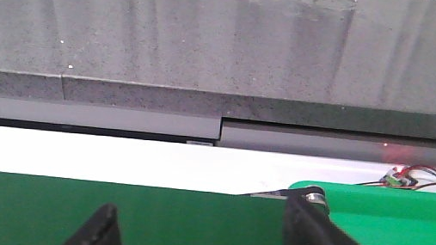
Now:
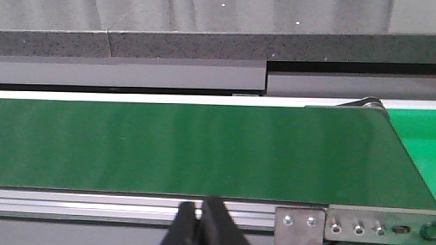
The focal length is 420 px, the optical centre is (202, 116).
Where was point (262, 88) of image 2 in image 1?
[216, 137]
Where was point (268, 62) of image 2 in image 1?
[223, 118]
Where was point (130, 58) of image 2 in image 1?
[84, 101]
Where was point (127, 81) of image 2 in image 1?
[81, 121]
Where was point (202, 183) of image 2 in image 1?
out of view
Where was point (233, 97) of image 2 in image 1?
[187, 146]
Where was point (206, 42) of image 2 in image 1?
[163, 95]
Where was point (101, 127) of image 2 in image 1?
[49, 216]
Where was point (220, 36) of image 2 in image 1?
[177, 91]
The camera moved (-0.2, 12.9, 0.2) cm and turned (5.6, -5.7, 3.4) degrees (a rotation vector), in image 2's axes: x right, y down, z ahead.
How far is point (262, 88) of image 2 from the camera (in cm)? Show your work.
In image 1: (216, 137)
Lens distortion: small
With the camera's turn undone = (216, 137) rotated by (-5.6, 5.7, -3.4) degrees = (261, 177)
Disparity in y = 177 - 88 = 89 px
Pixels from centre = 177 - 116 = 61 px
Depth = (focal length * move down - pixels from centre * move ahead) / disparity = (420 * 12.9 - 61 * 0.2) / 89 = (5418 - 12.2) / 89 = 5405.8 / 89 = 60.7 cm
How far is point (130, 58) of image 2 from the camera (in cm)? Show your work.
In image 1: (84, 101)
Lens distortion: small
With the camera's turn undone = (84, 101) rotated by (-5.6, 5.7, -3.4) degrees = (128, 148)
Disparity in y = 148 - 58 = 90 px
Pixels from centre = 148 - 116 = 32 px
Depth = (focal length * move down - pixels from centre * move ahead) / disparity = (420 * 12.9 - 32 * 0.2) / 90 = (5418 - 6.4) / 90 = 5411.6 / 90 = 60.1 cm
